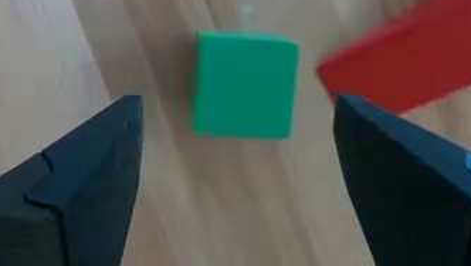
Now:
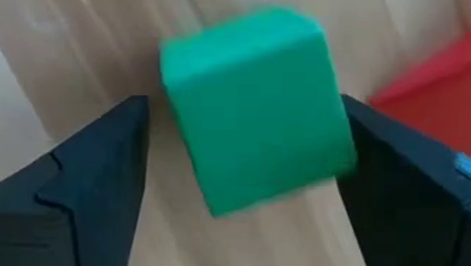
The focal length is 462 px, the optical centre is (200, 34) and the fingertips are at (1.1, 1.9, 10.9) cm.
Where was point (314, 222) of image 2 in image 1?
[281, 156]
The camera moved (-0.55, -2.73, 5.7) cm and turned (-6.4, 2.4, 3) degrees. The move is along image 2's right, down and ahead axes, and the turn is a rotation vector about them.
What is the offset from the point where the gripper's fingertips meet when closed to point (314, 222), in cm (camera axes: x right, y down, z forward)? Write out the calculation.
Match in image 1: (281, 156)
Lens distortion: small
Without the rotation = (281, 156) rotated by (6.4, -2.4, -3) degrees = (264, 98)
Shift in y = 98 - 222 = -124 px
Pixels from centre = 98 - 34 = 64 px
Depth = (focal length × move down - pixels from centre × move ahead) / shift = (462 × (-2.73) - 64 × 5.7) / (-124) = (-1261.26 - 364.8) / (-124) = -1626.06 / (-124) = 13.1 cm
Right of the camera = (x - centre x) × depth / focal length = (314 - 200) × 13.1 / 462 = 3.2 cm
Down from the camera = (y - centre y) × depth / focal length = (222 - 34) × 13.1 / 462 = 5.3 cm
Offset = (right, down, depth) - fingertips = (3.2, 5.3, 13.1) - (1.1, 1.9, 10.9) = (2.1, 3.4, 2.2) cm
Between the fingers? no
